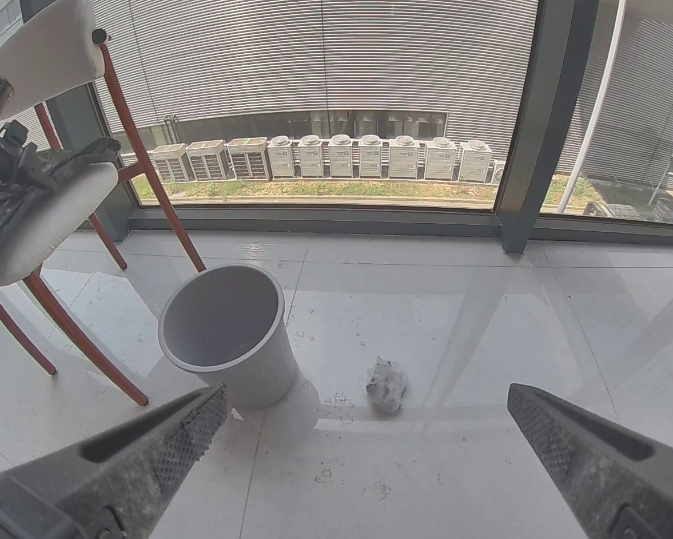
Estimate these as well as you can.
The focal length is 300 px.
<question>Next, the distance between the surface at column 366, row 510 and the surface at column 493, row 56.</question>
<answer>1064 millimetres</answer>
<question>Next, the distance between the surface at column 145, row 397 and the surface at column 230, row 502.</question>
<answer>305 millimetres</answer>
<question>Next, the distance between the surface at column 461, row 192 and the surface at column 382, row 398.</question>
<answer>695 millimetres</answer>
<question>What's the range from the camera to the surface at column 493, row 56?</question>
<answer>600 millimetres</answer>
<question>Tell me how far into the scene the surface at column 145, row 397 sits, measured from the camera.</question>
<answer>604 millimetres</answer>
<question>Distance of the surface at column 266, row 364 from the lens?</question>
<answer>479 millimetres</answer>
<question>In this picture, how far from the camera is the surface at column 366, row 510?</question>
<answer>446 millimetres</answer>
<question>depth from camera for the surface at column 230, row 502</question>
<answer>467 millimetres</answer>
